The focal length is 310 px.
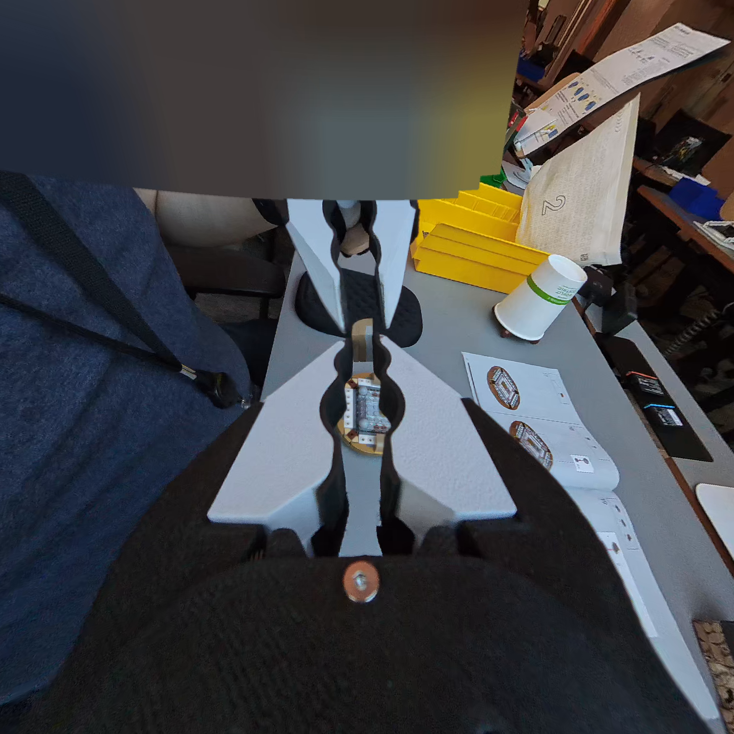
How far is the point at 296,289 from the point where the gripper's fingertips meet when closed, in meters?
0.320

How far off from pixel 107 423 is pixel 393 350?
188 millimetres

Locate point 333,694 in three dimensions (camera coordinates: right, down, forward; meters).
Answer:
(-0.004, 0.042, 0.039)

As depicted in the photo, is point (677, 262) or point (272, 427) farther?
point (677, 262)

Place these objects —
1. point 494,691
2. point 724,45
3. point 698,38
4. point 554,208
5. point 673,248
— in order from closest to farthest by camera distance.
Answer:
point 494,691 < point 554,208 < point 724,45 < point 698,38 < point 673,248

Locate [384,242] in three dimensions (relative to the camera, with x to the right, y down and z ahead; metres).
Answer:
(0.009, -0.064, 0.157)

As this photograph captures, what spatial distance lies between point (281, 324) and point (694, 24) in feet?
28.752

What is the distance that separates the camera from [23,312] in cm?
14.8

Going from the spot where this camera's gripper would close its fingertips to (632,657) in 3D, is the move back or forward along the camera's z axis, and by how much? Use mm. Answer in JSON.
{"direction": "back", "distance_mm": 108}

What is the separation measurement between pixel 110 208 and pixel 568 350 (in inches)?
25.07

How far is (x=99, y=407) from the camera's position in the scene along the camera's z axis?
186 mm

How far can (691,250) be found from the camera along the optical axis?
1.598 metres

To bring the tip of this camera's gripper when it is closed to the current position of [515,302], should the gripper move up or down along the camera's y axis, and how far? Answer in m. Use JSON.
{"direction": "up", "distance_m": 0.089}

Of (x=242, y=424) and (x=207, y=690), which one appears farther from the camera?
(x=242, y=424)

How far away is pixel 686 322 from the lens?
7.201 feet

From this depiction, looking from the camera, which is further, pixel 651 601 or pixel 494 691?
pixel 651 601

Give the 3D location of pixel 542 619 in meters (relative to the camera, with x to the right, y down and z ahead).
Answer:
(0.026, 0.038, 0.046)

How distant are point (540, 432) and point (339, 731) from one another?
0.436m

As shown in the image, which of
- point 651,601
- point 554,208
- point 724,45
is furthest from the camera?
point 724,45

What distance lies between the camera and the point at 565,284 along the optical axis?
43.0 cm

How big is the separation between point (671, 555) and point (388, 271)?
488 millimetres

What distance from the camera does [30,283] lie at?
0.521ft

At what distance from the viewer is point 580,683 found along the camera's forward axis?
0.040 m

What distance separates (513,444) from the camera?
0.080 m

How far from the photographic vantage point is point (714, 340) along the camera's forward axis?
189.8 centimetres

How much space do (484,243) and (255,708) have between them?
557 mm

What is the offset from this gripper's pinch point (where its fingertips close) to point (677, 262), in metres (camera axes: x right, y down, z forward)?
(3.028, -1.006, 2.848)
